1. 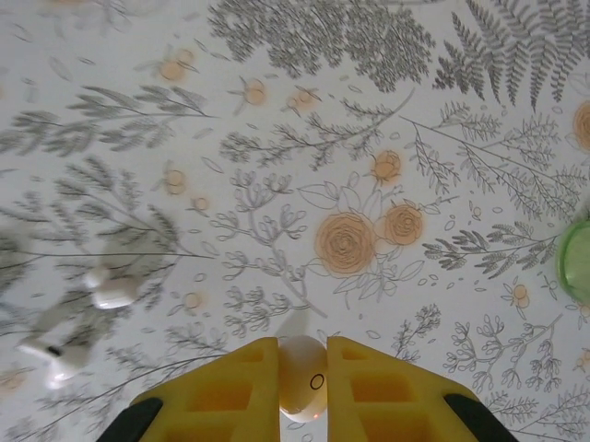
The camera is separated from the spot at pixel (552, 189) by 26.0 cm.
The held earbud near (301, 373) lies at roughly 9.0 cm from the camera.
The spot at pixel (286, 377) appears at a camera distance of 9.0 cm.
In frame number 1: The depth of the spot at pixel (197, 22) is 20.3 cm.
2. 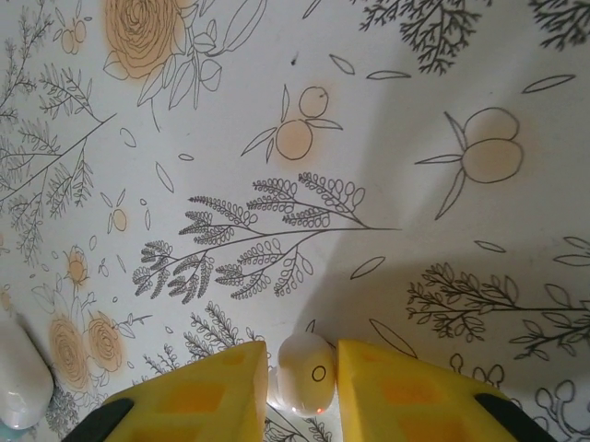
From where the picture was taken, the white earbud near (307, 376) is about 9.1 cm away.
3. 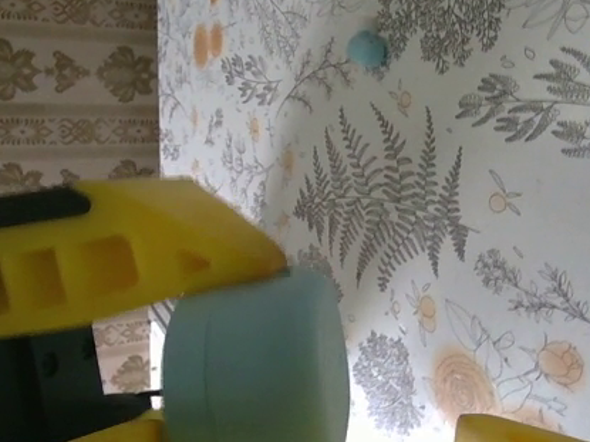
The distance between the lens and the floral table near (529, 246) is 21.1 cm.
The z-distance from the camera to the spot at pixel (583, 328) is 19.3 cm.
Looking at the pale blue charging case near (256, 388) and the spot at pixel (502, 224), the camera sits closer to the pale blue charging case near (256, 388).
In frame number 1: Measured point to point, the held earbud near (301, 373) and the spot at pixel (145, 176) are 15.0 cm apart.
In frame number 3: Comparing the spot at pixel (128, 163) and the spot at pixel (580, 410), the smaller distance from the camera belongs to the spot at pixel (580, 410).
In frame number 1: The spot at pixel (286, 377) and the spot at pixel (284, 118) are 16.0 cm apart.
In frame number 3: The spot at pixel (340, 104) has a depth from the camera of 31.7 cm.
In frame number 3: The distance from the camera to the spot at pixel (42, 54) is 65.5 cm.
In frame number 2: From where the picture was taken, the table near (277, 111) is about 9.8 cm away.
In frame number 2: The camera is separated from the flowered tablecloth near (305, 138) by 9.5 cm.
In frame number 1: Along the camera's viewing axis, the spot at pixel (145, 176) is 19.8 cm out.
